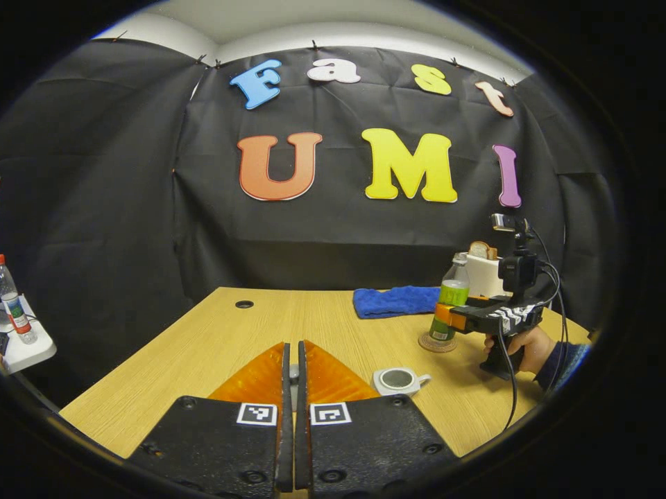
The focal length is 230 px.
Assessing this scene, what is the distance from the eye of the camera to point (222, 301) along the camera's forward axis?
56.2 cm

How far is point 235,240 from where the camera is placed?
690 mm

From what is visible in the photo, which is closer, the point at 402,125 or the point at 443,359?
the point at 443,359

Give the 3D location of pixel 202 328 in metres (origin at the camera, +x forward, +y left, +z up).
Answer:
(0.397, 0.278, -0.199)

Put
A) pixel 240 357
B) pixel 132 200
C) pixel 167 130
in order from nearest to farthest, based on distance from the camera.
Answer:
pixel 240 357 → pixel 132 200 → pixel 167 130

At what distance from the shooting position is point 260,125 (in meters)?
0.679

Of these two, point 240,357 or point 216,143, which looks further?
point 216,143

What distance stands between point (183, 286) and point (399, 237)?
80.1 centimetres

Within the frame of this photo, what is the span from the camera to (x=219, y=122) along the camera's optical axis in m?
0.652

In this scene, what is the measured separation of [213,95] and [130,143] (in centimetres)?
45.2

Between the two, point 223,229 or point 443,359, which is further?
point 223,229

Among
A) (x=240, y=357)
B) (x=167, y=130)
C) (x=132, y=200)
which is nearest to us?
(x=240, y=357)

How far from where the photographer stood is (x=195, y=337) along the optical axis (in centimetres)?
35.2

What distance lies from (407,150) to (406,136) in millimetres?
61

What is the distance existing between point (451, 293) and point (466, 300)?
4.6 centimetres

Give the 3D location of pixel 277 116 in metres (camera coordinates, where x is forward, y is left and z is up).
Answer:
(0.678, 0.179, 0.576)

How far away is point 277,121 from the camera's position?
680 millimetres

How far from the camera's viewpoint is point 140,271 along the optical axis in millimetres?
515

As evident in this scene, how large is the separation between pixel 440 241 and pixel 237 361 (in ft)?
2.273

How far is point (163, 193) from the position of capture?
0.592 meters

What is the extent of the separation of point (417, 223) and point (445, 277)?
1.153ft

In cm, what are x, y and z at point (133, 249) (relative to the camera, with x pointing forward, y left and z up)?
(48.9, 62.0, 0.4)

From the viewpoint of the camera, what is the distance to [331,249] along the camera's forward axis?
697mm
